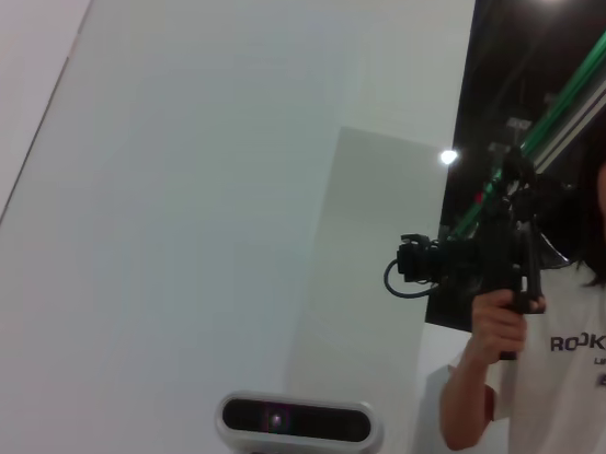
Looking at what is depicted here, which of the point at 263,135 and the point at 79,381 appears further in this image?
the point at 263,135

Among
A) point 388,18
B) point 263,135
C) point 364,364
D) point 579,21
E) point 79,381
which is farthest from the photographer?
point 579,21

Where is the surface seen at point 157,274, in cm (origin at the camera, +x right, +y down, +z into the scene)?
(-19.0, 6.2, 86.9)

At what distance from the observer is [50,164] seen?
0.90 m

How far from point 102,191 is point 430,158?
1.35 metres

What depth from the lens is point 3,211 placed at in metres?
0.87

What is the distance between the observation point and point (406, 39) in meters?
2.23

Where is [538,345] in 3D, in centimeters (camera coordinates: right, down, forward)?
(38.5, 19.4, 110.5)

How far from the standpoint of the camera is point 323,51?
1.04 m

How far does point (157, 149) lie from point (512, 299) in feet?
1.70

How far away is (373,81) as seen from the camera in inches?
84.82

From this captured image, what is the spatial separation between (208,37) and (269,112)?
0.15m

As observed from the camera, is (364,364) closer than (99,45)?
No

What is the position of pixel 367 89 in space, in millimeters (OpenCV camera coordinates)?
(207, -443, 2142)

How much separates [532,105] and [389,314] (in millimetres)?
3532

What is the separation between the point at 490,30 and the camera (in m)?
4.29

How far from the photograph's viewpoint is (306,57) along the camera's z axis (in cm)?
103.3

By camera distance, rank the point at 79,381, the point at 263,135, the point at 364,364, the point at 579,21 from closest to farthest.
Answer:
the point at 79,381
the point at 263,135
the point at 364,364
the point at 579,21

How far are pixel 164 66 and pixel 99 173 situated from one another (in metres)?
0.20

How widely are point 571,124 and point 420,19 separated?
2160mm

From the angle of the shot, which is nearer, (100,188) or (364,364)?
(100,188)

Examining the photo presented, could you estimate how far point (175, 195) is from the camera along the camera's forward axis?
0.91 metres

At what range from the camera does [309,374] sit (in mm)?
1776
